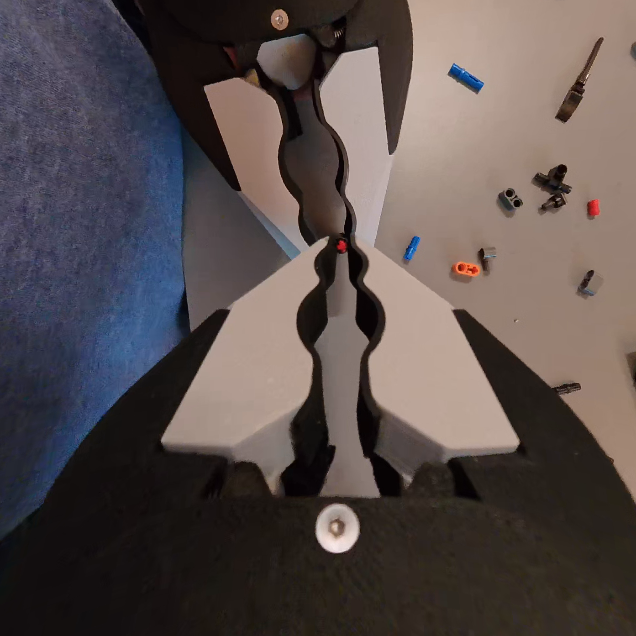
Operator: Between the spot at 620,532 and the spot at 204,237, which is further from where the shot was taken?
Robot: The spot at 204,237
Operator: Looking at this photo, what's the depth of the spot at 58,295?
Robot: 15.8 cm
Operator: Which has the lower depth value, the spot at 6,295 or the spot at 598,319?
Robot: The spot at 6,295
Operator: Which object lies further away from the lens, the spot at 438,446 or the spot at 295,34?
Robot: The spot at 295,34
Operator: What is the direct line distance between the spot at 620,532 and the spot at 204,237?
Robot: 22.9 cm
